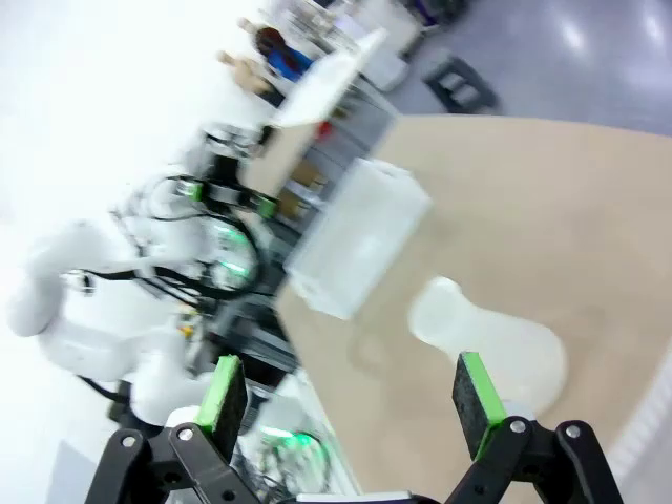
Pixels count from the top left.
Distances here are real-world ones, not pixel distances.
The vector from the spot at pixel x=600, y=438 to the spot at pixel x=377, y=278 has a length of 45.4 cm.
The distance between the camera and the spot at pixel x=377, y=278 comes out to 66.2 cm.
Between the spot at pixel x=342, y=436 and the spot at pixel x=593, y=446, the object deeper in the scene is the spot at pixel x=342, y=436.
